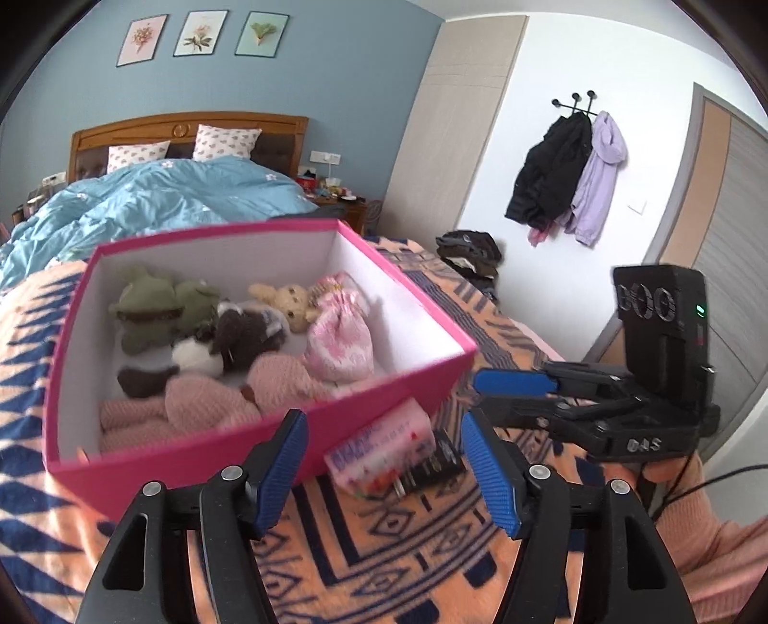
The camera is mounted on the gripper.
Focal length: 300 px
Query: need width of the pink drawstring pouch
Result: 62 mm
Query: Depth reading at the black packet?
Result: 229 mm
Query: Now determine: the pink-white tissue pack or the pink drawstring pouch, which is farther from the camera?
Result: the pink drawstring pouch
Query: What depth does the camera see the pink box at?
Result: 105 mm
